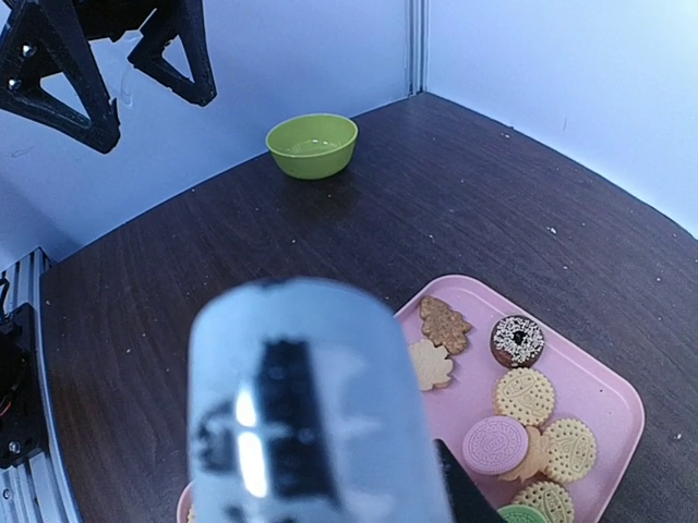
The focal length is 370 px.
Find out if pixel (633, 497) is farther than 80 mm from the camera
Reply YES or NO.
YES
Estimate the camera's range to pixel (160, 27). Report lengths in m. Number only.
0.187
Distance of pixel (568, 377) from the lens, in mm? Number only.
251
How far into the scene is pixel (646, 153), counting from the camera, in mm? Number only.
387
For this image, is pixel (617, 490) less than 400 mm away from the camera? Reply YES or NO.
YES
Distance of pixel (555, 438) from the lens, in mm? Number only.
211
